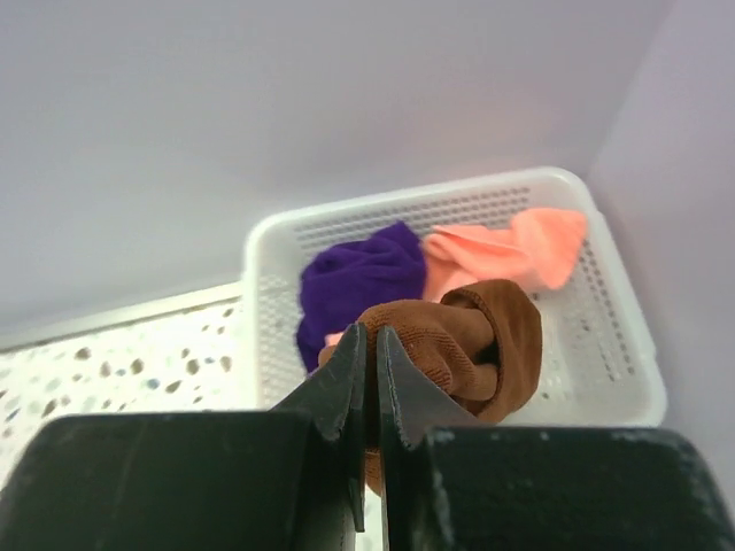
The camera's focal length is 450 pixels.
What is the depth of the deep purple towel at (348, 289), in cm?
47.2
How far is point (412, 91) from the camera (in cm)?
36.3
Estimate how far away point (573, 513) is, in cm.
3.0
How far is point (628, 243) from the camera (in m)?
0.460
